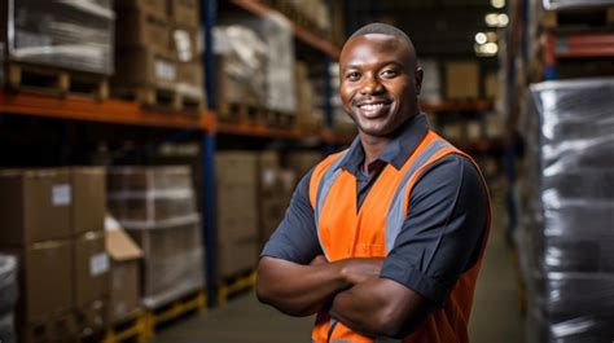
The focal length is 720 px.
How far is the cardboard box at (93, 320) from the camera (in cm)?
458.2
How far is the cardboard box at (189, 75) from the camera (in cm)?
621.5
